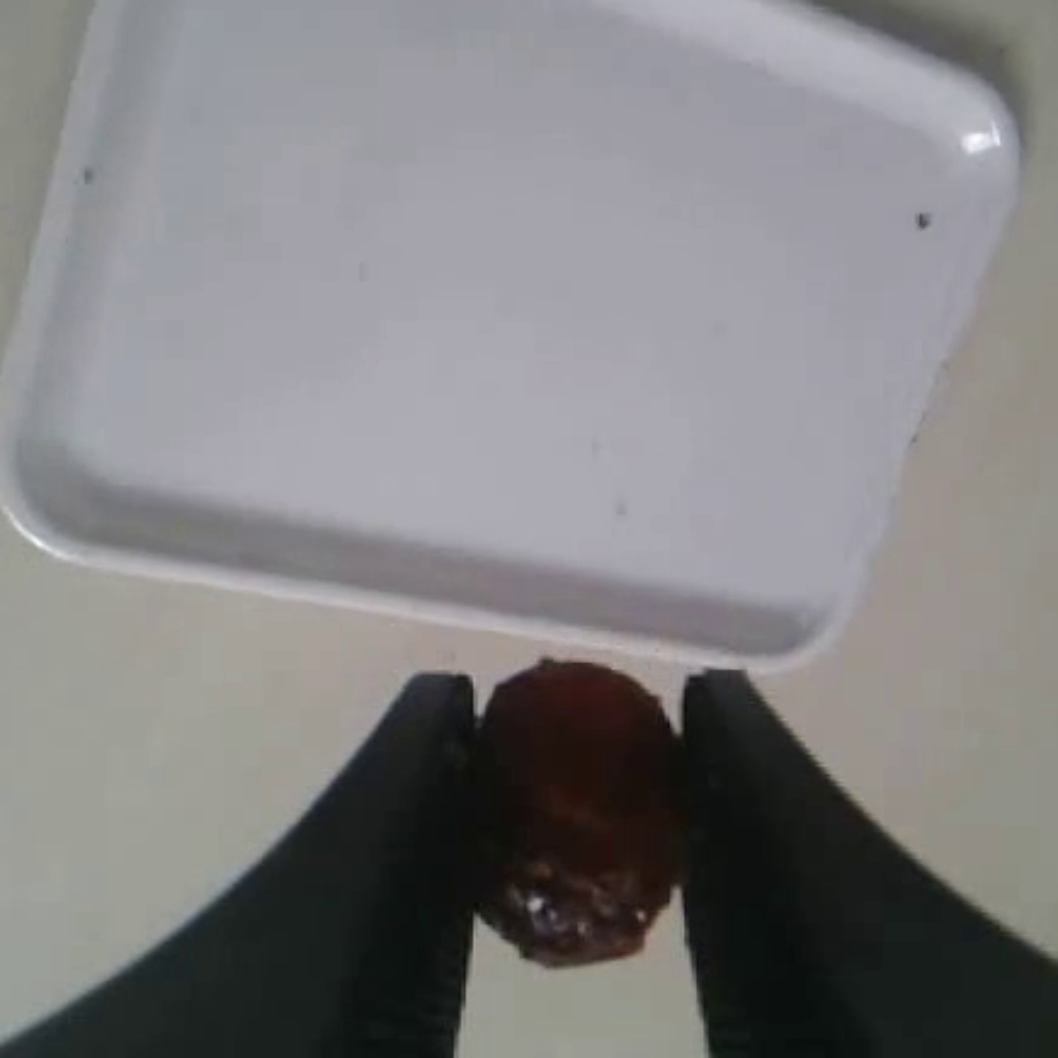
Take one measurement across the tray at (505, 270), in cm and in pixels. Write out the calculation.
True span ≈ 26.6 cm
Opposite edges: (54, 178), (944, 356)
Span in pixels = √((944 - 54)² + (356 - 178)²) = 908 px
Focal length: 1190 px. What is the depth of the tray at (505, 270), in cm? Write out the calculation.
Distance = focal length × true span / span in pixels = 1190 × 26.6 / 908 = 34.9 cm
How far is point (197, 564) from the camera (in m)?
0.320
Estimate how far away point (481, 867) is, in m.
0.107
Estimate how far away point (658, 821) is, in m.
0.107
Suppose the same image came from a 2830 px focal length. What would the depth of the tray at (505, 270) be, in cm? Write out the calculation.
Distance = focal length × true span / span in pixels = 2830 × 26.6 / 908 = 82.9 cm
